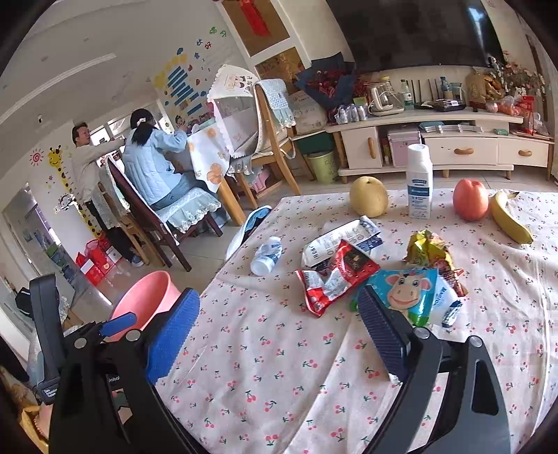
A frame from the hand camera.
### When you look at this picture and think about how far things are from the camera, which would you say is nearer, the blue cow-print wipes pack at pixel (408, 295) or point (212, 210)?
the blue cow-print wipes pack at pixel (408, 295)

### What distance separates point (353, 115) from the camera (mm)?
about 1168 mm

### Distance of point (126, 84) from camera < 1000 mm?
no

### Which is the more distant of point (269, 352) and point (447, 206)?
point (447, 206)

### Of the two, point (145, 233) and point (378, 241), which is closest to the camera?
point (378, 241)

